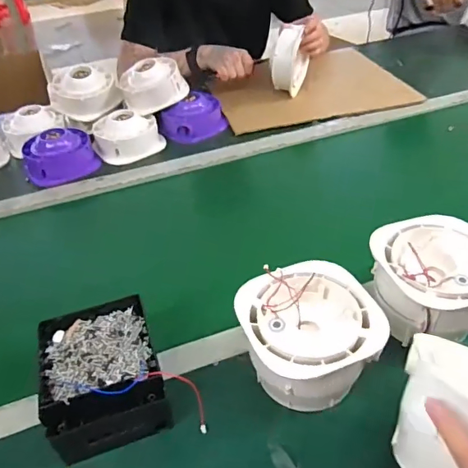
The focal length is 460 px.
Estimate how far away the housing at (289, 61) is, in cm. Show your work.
Edge pixels: (298, 24), (282, 90)
Real span: about 16.0 cm
Apparent span = sqrt((298 - 282)^2 + (90 - 24)^2) = 68 px
Distance from the camera = focal length * real span / apparent span = 460 * 16.0 / 68 = 108.2 cm
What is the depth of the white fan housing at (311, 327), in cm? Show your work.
Edge pixels: (240, 325), (389, 325)
Real span: about 16.5 cm
Apparent span = 389 - 240 = 149 px
Distance from the camera = focal length * real span / apparent span = 460 * 16.5 / 149 = 50.9 cm
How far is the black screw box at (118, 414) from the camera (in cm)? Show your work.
Edge pixels: (79, 310), (118, 448)
Real span: about 16.0 cm
Apparent span = sqrt((118 - 79)^2 + (448 - 310)^2) = 143 px
Distance from the camera = focal length * real span / apparent span = 460 * 16.0 / 143 = 51.5 cm
